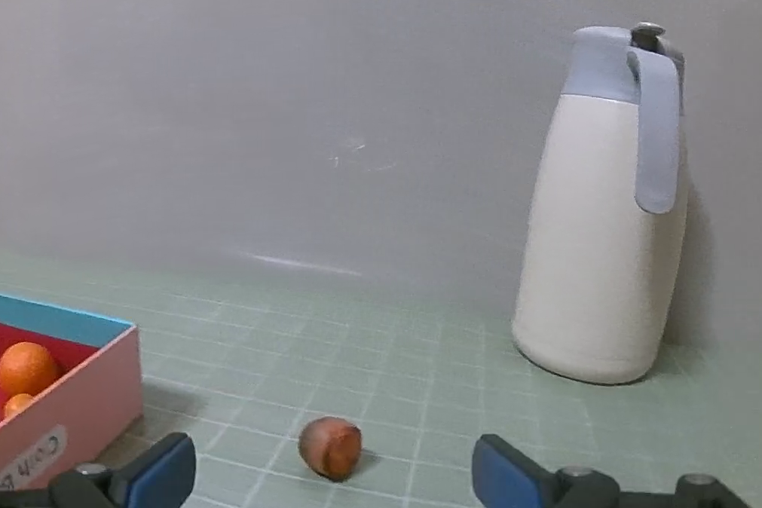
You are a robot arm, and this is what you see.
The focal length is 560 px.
To push the brown fruit seen at 330,442 closer to the jug, which way in the camera image should the gripper shove it, left or right?
Answer: right
Tap the jug on its side nearest the brown fruit seen at 330,442. Does it scoot right or left as the camera sees it?
Answer: right
Suppose the robot's fingers can barely span the brown fruit seen at 330,442. Would they span the jug?
Answer: no
